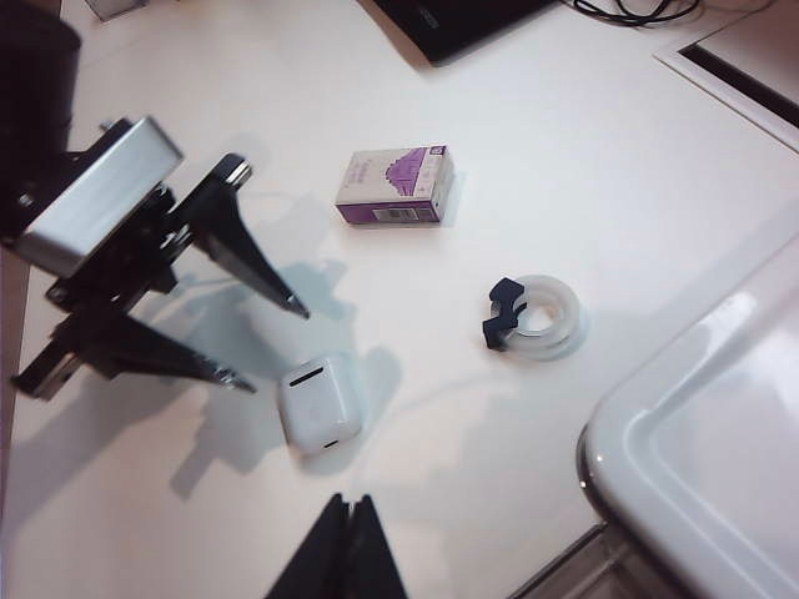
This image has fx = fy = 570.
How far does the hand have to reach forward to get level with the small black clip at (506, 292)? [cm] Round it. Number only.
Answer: 22
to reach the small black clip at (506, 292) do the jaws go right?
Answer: yes
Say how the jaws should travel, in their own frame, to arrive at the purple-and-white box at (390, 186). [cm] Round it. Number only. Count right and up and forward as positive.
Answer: [-1, -6, 32]
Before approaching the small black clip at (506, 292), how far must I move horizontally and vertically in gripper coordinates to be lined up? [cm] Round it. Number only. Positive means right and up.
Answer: [6, -9]
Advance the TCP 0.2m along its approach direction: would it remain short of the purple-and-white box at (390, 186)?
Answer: yes
